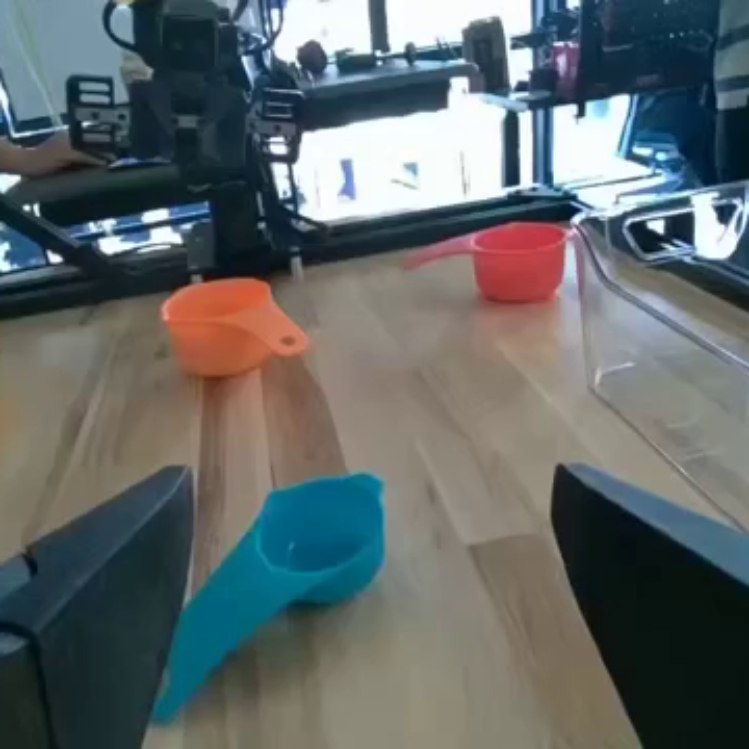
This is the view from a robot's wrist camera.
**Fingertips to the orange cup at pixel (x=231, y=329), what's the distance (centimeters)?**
The separation between the fingertips and the orange cup at pixel (x=231, y=329) measures 39.4 cm.

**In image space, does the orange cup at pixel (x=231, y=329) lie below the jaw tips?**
No.

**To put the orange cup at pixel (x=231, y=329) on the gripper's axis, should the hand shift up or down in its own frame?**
For pointing at the orange cup at pixel (x=231, y=329), the required vertical shift in the tool frame is down.

